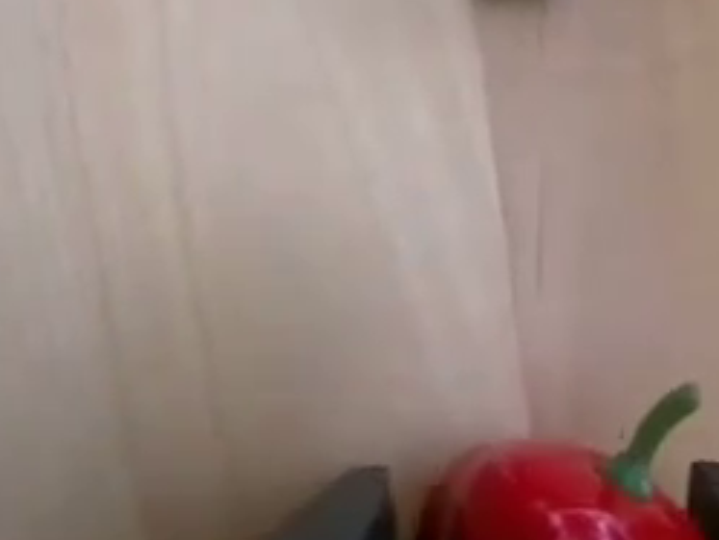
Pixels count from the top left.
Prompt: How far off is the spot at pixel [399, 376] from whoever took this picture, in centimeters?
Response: 11.5 centimeters

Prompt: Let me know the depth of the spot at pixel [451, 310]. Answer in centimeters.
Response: 11.6 centimeters

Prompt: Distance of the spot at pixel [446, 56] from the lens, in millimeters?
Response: 119 millimeters

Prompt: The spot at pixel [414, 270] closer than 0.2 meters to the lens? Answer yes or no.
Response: yes

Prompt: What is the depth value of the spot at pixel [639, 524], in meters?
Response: 0.086 meters

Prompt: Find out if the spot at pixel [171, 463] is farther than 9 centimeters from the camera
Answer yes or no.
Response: yes

